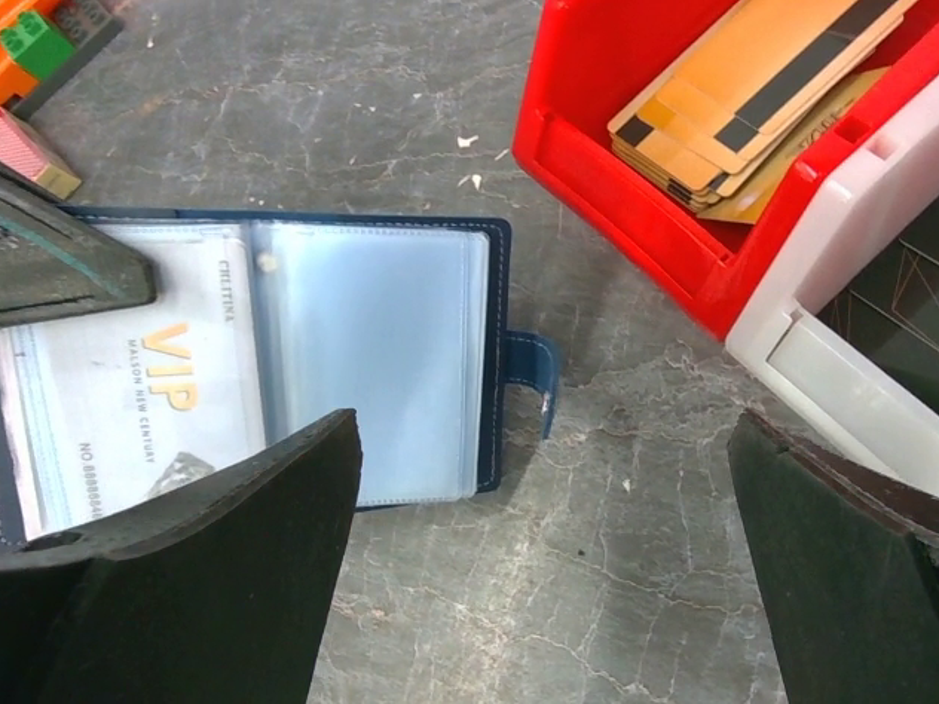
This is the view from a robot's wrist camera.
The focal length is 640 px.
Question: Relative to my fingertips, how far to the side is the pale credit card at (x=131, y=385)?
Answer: left 12.0 cm

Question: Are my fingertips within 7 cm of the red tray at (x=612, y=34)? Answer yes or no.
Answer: no

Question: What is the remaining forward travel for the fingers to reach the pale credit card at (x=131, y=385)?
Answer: about 2.7 cm

